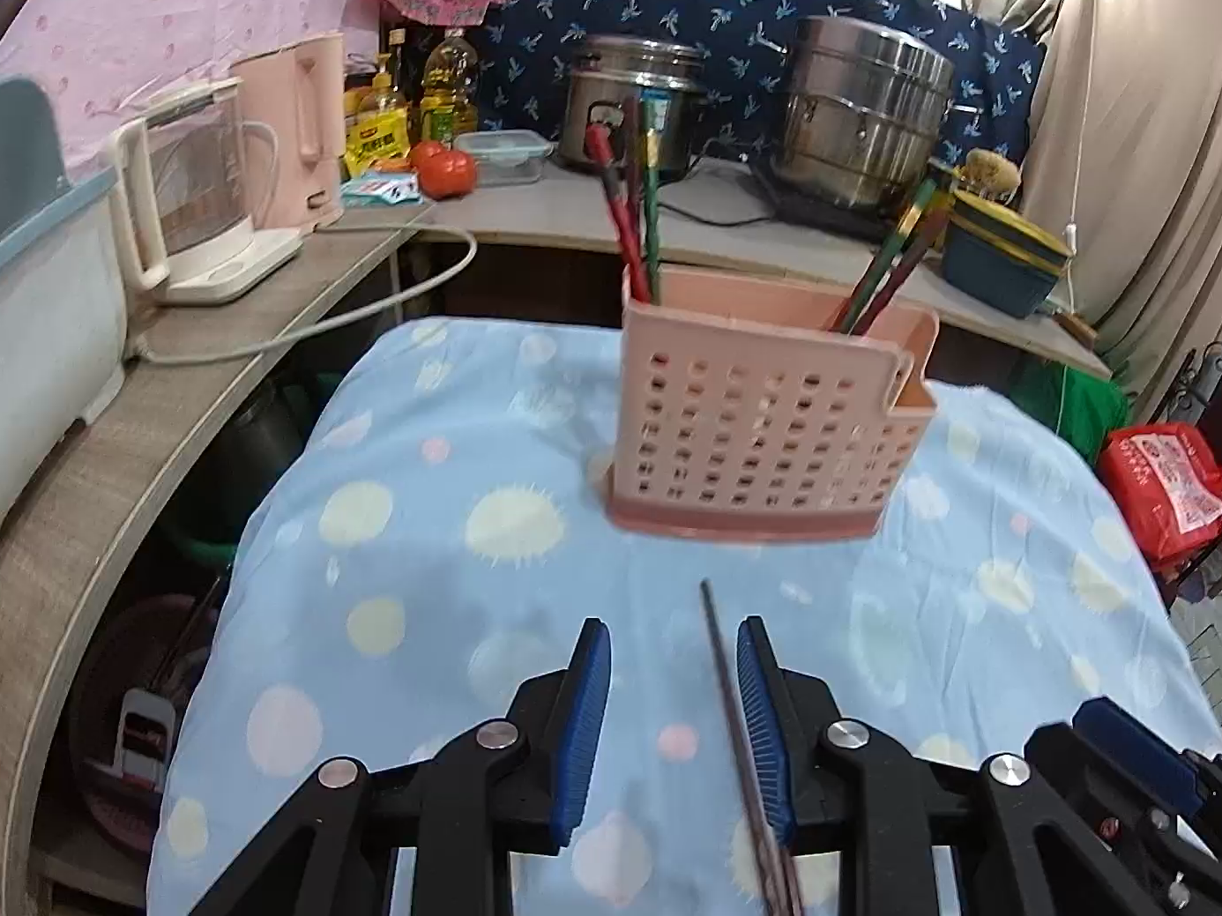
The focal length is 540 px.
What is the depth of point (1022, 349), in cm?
81.1
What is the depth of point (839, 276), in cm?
64.3
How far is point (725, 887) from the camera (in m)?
0.192
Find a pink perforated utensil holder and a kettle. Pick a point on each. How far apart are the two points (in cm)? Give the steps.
Pink perforated utensil holder: pixel (761, 425), depth ≈ 28.3 cm
Kettle: pixel (310, 122), depth ≈ 38.3 cm
Offset across the image ≈ 56.6 cm
Depth offset = 38.3 - 28.3 = 10.0 cm
Straight-line distance = sqrt(offset across the image^2 + depth offset^2) = sqrt(56.6^2 + 10.0^2) = 57.5 cm
